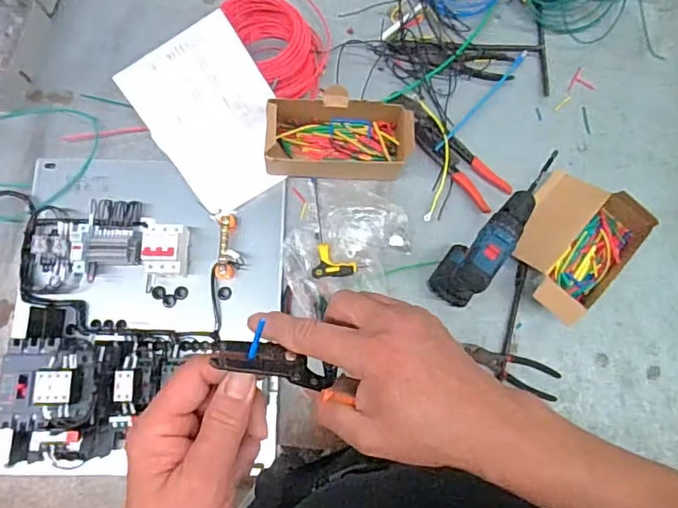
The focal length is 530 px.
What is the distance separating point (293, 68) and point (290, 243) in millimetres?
311

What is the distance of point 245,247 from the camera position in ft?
2.888

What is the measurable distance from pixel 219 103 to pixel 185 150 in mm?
99

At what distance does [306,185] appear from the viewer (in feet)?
2.954

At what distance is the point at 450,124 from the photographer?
2.980 ft

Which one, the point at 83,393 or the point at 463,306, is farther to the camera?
the point at 463,306

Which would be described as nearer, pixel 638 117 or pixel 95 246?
pixel 95 246

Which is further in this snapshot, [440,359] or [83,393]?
[83,393]

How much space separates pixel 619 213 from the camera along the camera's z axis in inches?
33.80

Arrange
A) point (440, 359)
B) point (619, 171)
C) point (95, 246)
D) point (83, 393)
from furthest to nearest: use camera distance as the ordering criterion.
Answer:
point (619, 171)
point (95, 246)
point (83, 393)
point (440, 359)

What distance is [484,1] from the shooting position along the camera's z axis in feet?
3.140

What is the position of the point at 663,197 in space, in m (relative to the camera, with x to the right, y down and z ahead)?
(0.560, -0.098, 0.891)

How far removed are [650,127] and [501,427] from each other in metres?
0.835

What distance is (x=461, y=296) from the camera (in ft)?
2.728

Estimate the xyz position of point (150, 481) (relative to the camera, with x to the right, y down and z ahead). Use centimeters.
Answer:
(-10.3, 12.4, 29.2)

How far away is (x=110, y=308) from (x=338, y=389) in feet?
2.136

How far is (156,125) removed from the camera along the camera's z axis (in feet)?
2.896

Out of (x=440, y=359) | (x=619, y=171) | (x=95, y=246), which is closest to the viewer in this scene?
(x=440, y=359)

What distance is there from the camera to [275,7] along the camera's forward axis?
0.916 meters

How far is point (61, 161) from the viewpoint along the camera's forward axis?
899mm

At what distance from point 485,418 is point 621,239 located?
2.239ft

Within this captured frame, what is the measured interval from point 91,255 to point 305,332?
62.0 centimetres

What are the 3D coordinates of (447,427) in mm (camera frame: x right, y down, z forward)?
(62, 100, 303)
